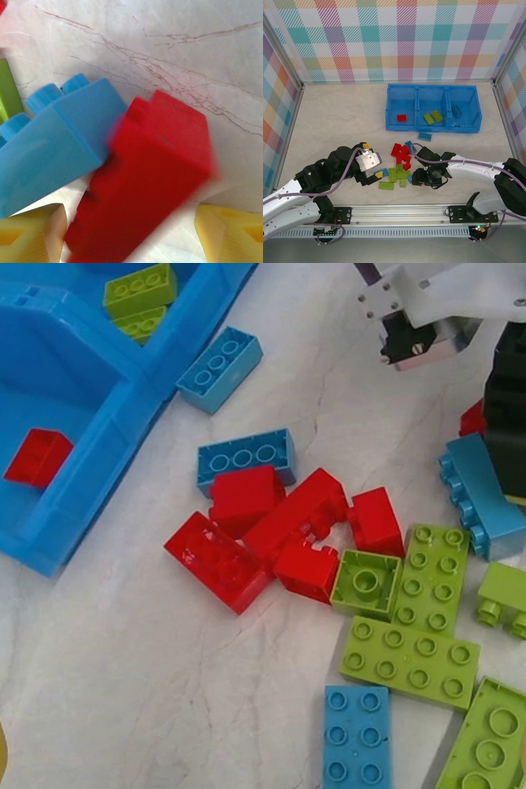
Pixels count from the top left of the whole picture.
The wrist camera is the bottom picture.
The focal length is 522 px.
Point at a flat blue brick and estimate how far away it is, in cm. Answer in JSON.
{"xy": [358, 756], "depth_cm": 24.4}
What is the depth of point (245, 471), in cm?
32.4
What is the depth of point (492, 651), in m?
0.26
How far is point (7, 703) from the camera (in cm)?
34.0
